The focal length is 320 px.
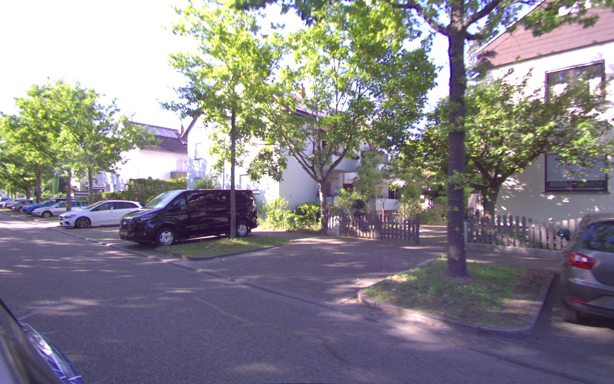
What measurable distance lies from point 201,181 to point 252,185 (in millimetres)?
3743

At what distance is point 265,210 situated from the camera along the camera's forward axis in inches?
731

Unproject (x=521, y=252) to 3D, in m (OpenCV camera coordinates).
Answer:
(5.93, 1.62, 8.66)

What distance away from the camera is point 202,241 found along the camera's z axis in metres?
10.8

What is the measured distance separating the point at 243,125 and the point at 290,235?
467 cm

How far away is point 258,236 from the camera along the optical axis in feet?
41.4

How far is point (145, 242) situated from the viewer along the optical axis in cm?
1001

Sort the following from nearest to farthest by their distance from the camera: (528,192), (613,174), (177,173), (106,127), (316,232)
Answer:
(613,174) < (528,192) < (316,232) < (106,127) < (177,173)

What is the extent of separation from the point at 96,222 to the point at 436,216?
21084 mm

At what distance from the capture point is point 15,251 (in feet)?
31.0

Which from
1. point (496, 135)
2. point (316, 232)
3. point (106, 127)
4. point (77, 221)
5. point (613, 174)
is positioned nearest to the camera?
point (496, 135)

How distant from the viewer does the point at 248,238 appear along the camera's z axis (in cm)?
1158

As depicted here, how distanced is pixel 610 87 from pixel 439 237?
681cm

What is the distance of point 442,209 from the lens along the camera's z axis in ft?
77.7

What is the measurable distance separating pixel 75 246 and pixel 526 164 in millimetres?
14888

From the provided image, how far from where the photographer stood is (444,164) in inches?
479

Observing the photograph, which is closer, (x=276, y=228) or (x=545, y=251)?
(x=545, y=251)

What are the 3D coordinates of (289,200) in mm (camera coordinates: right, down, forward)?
(-802, 571, 19840)

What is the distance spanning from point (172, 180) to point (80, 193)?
2207 cm

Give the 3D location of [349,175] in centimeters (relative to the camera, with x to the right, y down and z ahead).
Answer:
(368, -114, 2493)

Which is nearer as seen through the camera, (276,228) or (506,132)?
(506,132)

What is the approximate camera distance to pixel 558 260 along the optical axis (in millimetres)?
7814

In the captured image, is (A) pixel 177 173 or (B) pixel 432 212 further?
(A) pixel 177 173
